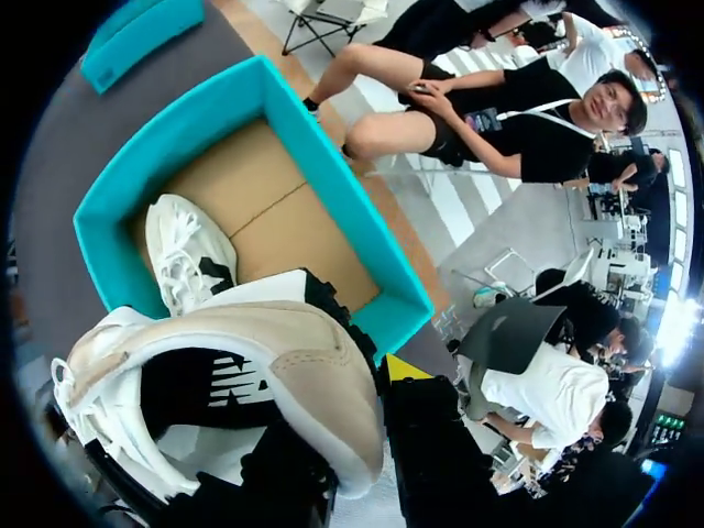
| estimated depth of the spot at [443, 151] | 69.5cm |
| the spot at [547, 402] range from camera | 63.9cm |
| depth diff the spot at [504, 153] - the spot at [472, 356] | -18.1cm |
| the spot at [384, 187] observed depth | 119.7cm |
